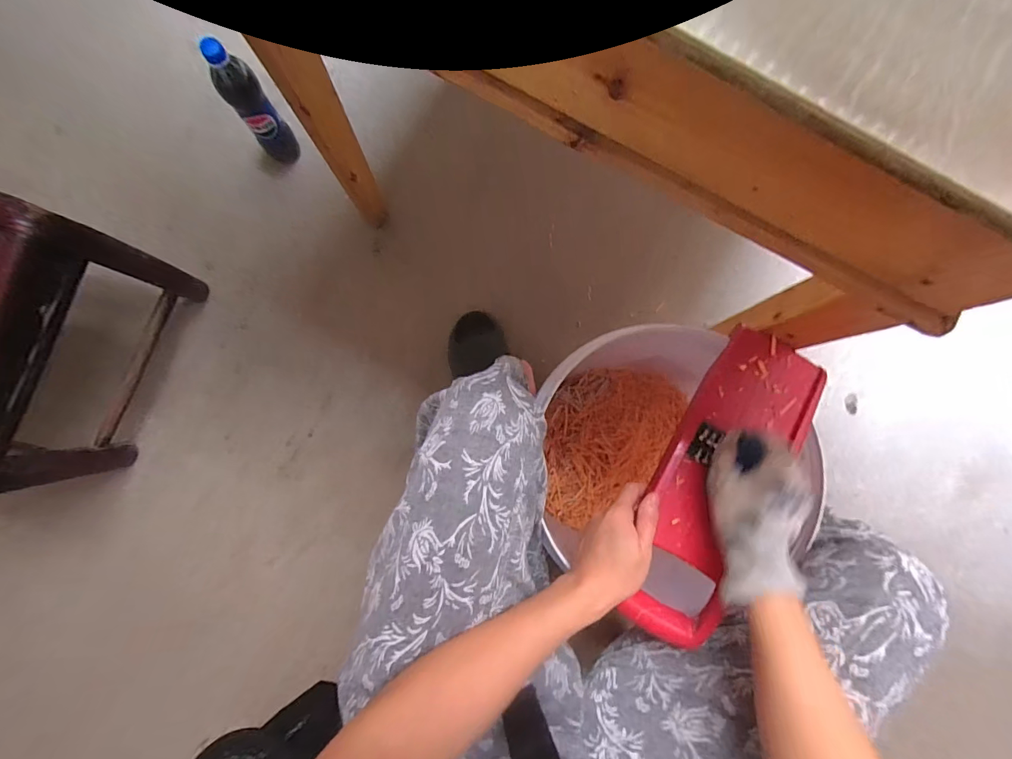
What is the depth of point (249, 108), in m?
0.666
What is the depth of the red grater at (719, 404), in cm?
41.5
